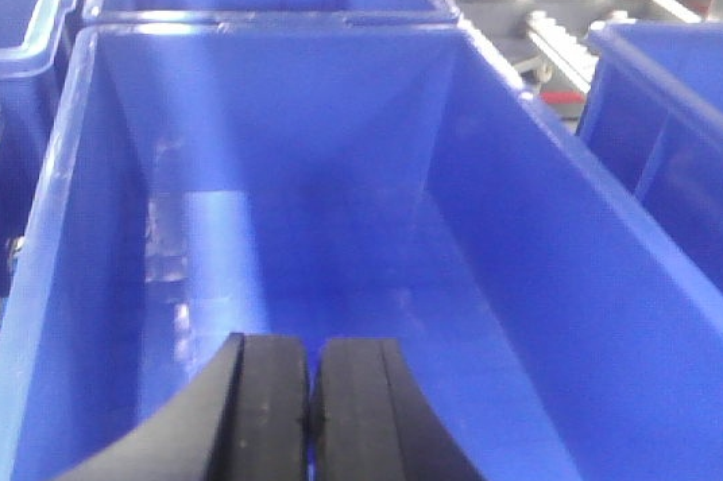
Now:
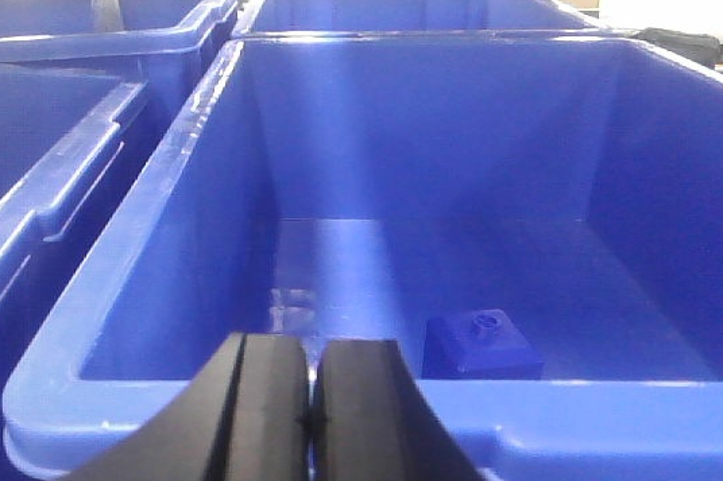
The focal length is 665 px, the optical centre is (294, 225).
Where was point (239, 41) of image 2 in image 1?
[94, 30]
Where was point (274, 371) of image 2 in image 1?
on the gripper
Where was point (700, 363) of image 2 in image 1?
[502, 334]
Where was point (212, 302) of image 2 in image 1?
[91, 347]
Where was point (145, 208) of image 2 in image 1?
[23, 339]
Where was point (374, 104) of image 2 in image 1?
[234, 90]
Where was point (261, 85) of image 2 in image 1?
[119, 75]
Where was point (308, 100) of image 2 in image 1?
[169, 88]
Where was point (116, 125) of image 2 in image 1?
out of view
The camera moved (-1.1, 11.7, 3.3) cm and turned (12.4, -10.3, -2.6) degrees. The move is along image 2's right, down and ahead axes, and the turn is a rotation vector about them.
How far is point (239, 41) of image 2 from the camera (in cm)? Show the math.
Match in image 1: (94, 30)
Lens distortion: small
Without the rotation = (94, 30) rotated by (-12.4, 10.3, 2.6) degrees = (230, 178)
Disparity in y = 178 − 41 = 137 px
Pixels from centre = 178 − 225 = -47 px
Depth = (focal length × move down − pixels from centre × move ahead) ÷ disparity = (665 × 11.7 − (-47) × 3.3) ÷ 137 = (7780.5 − (-155.1)) ÷ 137 = 7935.6 ÷ 137 = 57.9 cm
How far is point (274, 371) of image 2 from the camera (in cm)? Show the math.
Match in image 1: it moves with the camera, so can't triangulate
Estimated depth ≈ 10.9 cm
